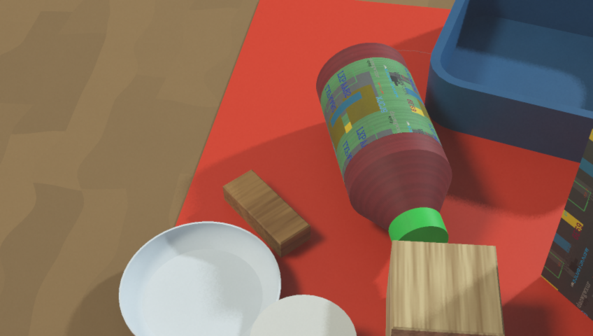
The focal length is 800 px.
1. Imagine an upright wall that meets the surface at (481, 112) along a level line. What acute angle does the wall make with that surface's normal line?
90 degrees
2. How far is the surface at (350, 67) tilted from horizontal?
24 degrees
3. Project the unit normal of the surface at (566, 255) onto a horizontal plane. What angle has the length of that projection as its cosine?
0 degrees
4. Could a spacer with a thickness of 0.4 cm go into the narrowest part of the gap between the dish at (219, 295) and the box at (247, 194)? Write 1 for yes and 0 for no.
1
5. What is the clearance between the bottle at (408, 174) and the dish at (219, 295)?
5.4 cm
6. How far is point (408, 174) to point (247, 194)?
10.1 cm
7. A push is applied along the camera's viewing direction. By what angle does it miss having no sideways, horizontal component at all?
43 degrees
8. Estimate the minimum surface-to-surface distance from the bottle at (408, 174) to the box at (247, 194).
2.7 cm
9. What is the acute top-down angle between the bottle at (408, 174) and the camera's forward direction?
9 degrees
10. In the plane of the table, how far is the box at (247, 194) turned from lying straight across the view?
51 degrees
